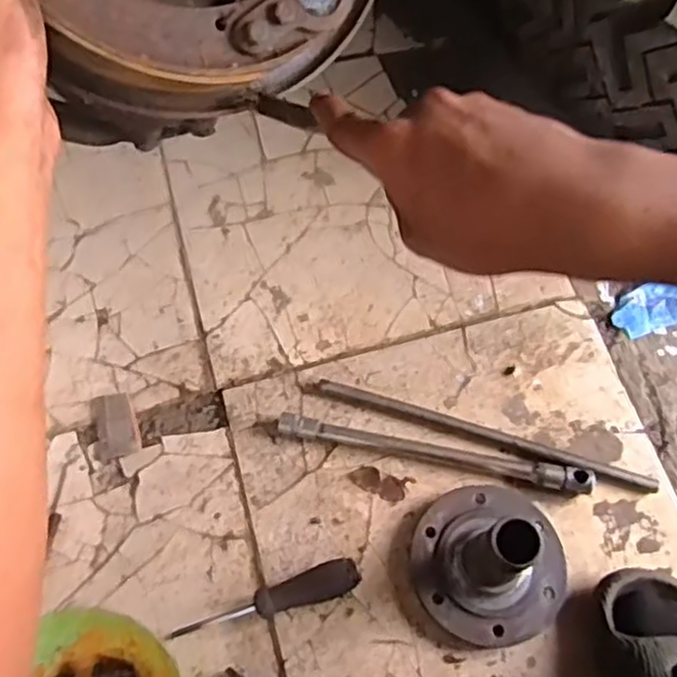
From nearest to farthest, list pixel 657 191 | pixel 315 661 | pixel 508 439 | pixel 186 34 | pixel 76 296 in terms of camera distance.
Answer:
pixel 657 191, pixel 186 34, pixel 315 661, pixel 508 439, pixel 76 296

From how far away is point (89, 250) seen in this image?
81.4 centimetres

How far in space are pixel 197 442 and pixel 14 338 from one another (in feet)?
1.491

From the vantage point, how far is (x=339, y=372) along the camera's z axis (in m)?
0.758

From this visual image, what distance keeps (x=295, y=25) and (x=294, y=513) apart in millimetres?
454

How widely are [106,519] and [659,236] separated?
1.915ft

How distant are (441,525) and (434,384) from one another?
14.4 centimetres

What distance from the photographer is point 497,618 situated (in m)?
0.641

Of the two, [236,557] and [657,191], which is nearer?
[657,191]

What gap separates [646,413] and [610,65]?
1.182 feet

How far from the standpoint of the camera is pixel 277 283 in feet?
2.624

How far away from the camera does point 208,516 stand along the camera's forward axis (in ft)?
2.290

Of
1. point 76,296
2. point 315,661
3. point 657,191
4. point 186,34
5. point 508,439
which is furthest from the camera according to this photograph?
point 76,296

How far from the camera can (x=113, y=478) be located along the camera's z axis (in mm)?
716

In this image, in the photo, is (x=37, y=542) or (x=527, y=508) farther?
(x=527, y=508)

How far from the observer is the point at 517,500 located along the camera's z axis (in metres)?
0.684

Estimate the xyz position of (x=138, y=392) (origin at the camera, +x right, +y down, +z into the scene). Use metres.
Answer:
(-0.205, 0.055, 0.748)

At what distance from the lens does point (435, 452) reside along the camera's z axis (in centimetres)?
71.4

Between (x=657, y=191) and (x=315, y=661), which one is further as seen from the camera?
(x=315, y=661)

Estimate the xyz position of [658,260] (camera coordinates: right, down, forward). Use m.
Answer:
(0.120, -0.029, 0.279)

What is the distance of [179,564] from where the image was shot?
2.234 ft

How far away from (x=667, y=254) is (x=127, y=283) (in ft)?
2.063

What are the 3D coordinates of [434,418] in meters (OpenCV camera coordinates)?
(0.094, 0.078, 0.727)
